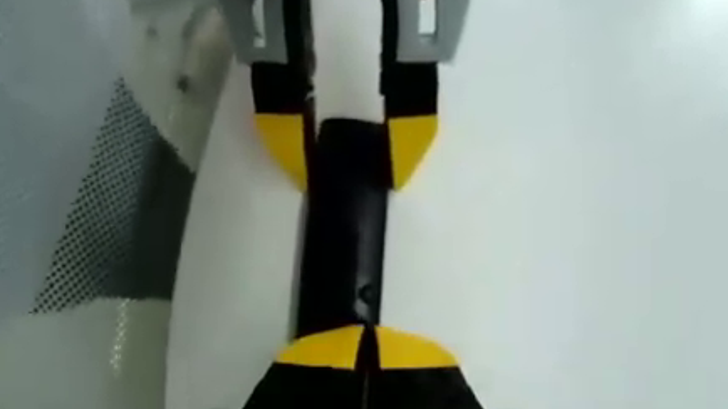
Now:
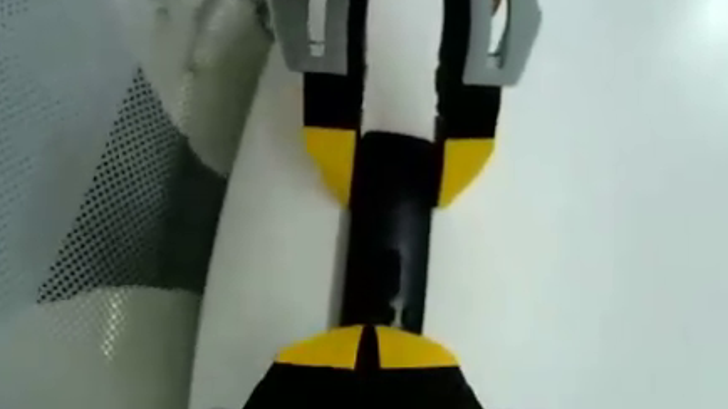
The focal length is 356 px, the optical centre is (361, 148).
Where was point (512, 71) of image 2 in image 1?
[446, 46]
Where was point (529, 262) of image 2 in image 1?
[493, 239]
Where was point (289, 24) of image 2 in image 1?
[235, 22]
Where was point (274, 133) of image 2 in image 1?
[235, 126]
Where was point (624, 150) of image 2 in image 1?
[591, 123]
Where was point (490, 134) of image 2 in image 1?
[432, 111]
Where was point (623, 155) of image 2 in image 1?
[589, 128]
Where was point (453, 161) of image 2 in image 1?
[400, 141]
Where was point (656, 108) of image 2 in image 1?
[624, 81]
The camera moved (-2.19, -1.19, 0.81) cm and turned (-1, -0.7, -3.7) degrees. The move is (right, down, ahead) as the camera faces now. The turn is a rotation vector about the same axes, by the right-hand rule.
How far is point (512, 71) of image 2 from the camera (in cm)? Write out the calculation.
Same point in image 1: (446, 46)
Lens distortion: too large to triangulate
Depth by eye ≈ 12.5 cm
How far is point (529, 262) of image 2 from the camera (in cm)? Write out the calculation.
Same point in image 1: (493, 239)
Lens distortion: too large to triangulate
Depth by eye ≈ 17.9 cm
